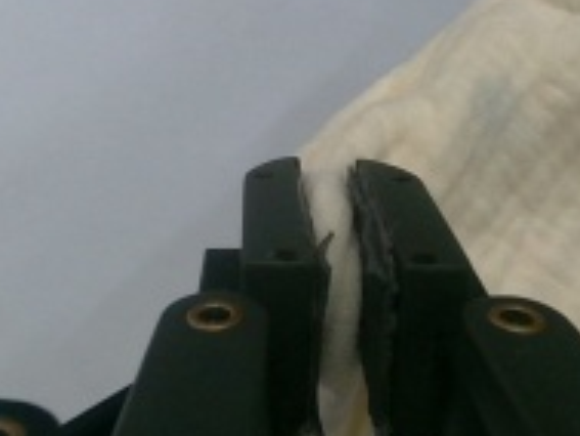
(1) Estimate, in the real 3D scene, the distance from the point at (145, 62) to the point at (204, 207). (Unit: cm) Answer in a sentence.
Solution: Going straight from the point at (145, 62) to the point at (204, 207) covers 6.1 centimeters.
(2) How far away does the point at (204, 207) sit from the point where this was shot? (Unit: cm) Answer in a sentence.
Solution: The point at (204, 207) is at a depth of 18.4 centimeters.
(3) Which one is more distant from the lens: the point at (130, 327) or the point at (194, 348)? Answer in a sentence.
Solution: Comparing how far the point at (130, 327) and the point at (194, 348) are from the camera, the farther is the point at (130, 327).
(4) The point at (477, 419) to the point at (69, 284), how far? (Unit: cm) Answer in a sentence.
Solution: distance from the point at (477, 419) to the point at (69, 284) is roughly 12.3 centimeters
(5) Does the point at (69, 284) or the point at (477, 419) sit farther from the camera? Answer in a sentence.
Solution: Of the point at (69, 284) and the point at (477, 419), the more distant from the viewpoint is the point at (69, 284).
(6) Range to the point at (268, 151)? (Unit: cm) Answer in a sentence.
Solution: The point at (268, 151) has a depth from the camera of 19.6 centimeters.
